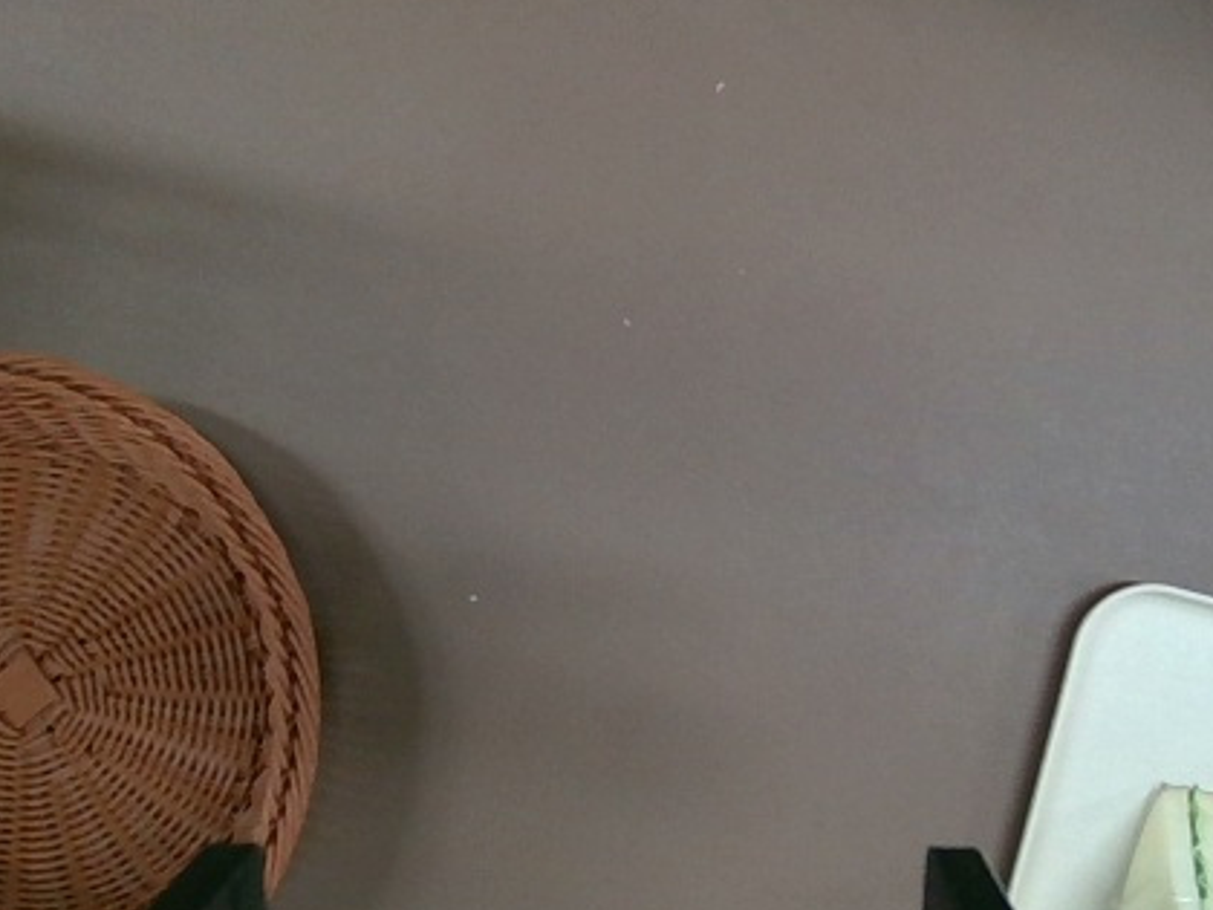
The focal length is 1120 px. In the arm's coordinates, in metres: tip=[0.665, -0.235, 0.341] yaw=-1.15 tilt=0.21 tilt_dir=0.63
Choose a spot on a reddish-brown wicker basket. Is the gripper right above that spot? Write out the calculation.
Reddish-brown wicker basket: pixel (38, 668)
Spot straight below the gripper: (688, 646)
Gap right in the image ≈ -0.286 m
Gap up in the image ≈ -0.006 m
Image right, in the arm's axes = (cos(yaw), sin(yaw)) = (cos(-1.15), sin(-1.15)) = (0.408, -0.913)
Image up, in the arm's axes = (-sin(yaw), cos(yaw)) = (0.913, 0.408)
Move = gap right × image right + gap up × image up = -0.286 × (0.408, -0.913) + (-0.006) × (0.913, 0.408) = (-0.122, 0.259) m
Goal = tip + move = (0.665, -0.235) + (-0.122, 0.259) = (0.543, 0.024) m
Distance to move = √((-0.122)² + 0.259²) = 0.286 m
Lined up (within 0.02 m)? 0.286 ≥ 0.02, so no
